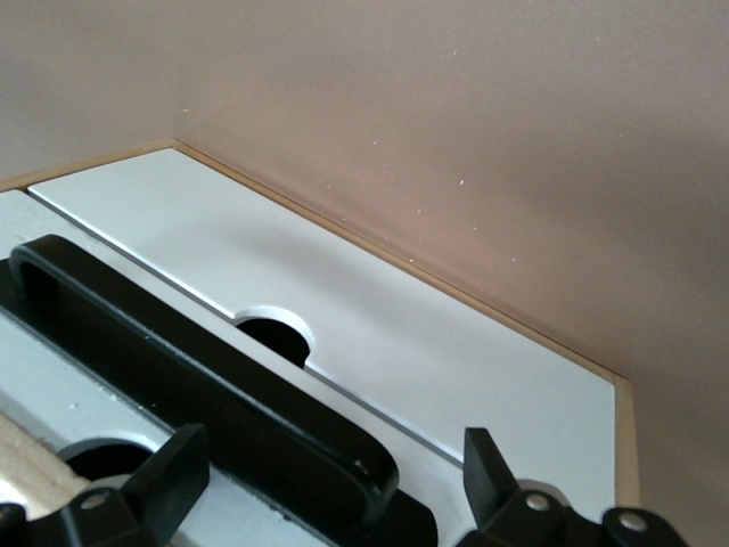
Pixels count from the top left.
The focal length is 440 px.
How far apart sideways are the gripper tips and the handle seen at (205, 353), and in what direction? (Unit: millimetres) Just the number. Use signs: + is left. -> 39
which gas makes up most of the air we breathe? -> nitrogen
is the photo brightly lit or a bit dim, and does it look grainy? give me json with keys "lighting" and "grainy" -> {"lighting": "a bit dim", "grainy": true}
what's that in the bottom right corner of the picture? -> it's a black gripper finger with round metal screws in it.
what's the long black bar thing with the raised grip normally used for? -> pulling something open or lifting it
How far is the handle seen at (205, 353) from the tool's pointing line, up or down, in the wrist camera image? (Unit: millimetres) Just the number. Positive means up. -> 39
